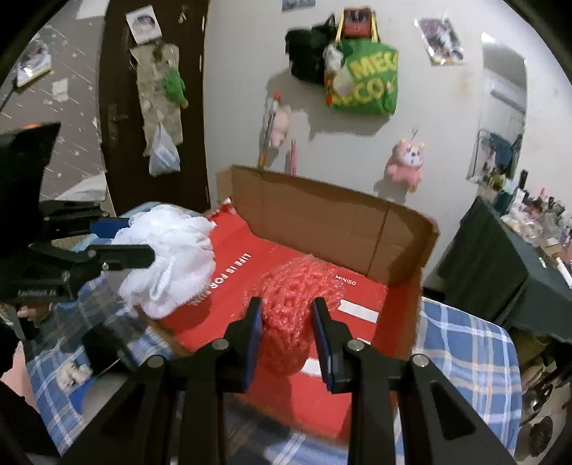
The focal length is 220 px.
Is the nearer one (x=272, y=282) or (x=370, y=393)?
(x=370, y=393)

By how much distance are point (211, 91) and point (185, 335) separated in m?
1.61

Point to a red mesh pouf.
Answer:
[295, 304]

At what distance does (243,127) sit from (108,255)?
1407 mm

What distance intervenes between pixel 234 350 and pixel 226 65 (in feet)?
5.36

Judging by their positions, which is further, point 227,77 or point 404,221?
point 227,77

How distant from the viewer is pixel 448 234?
992 mm

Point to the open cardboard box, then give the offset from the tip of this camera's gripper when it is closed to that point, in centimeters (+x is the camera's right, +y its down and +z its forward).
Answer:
[322,222], offset (5.5, -7.8, 21.3)

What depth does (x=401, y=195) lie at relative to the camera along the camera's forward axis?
1.03 m

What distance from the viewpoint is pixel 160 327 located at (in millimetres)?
225

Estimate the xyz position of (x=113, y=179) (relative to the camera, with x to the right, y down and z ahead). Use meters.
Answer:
(-0.996, -0.399, 0.923)

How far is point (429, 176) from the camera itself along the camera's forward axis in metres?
0.90

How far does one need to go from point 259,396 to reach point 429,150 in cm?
116.6

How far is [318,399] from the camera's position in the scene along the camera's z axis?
7.62 inches

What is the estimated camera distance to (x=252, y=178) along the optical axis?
0.37 meters

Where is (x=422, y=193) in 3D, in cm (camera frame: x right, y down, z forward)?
(71.1, -28.7, 96.9)

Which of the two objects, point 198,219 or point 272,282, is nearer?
point 272,282

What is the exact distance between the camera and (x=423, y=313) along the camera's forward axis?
0.28 meters

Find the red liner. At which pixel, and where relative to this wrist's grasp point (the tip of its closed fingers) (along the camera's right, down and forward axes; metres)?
(229,275), offset (-0.093, 0.008, 0.211)

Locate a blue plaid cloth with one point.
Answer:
(465,343)

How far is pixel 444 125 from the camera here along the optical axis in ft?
2.37
